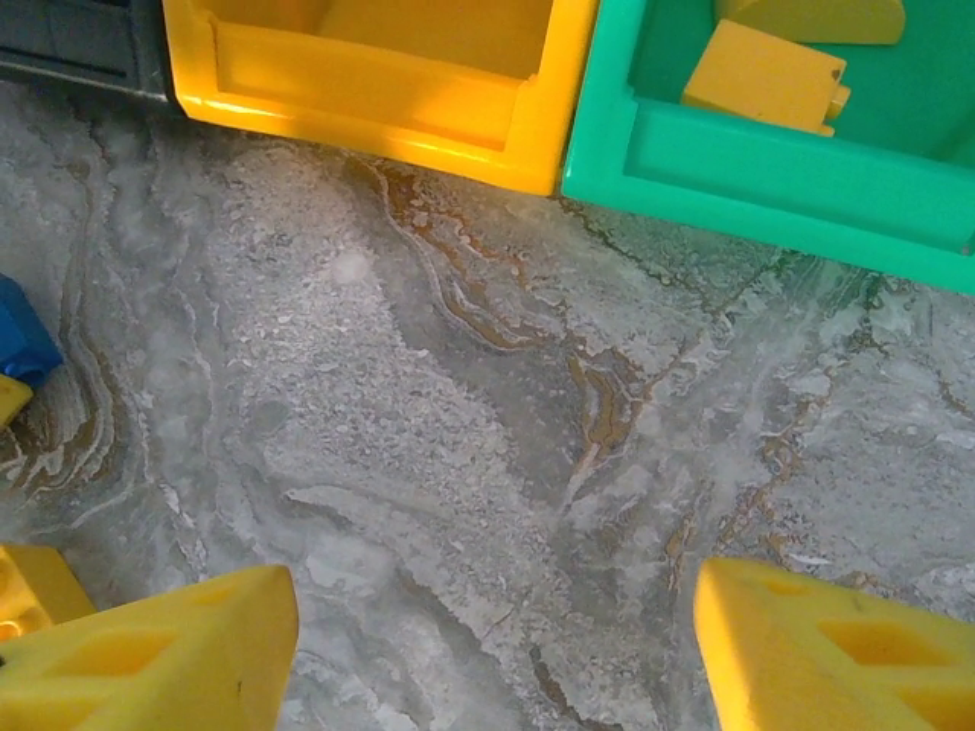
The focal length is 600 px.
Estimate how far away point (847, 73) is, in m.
0.208
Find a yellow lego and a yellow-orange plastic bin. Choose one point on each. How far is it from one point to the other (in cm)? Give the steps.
Yellow lego: at (753, 75), depth ~ 16.8 cm
Yellow-orange plastic bin: at (462, 87), depth ~ 16.1 cm
Offset across the image ~ 8.3 cm
Depth offset = 16.8 - 16.1 = 0.7 cm
Distance = sqrt(offset across the image**2 + depth offset**2) = sqrt(8.3**2 + 0.7**2) = 8.3 cm
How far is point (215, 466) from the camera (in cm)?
17.5
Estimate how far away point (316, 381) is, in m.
0.183
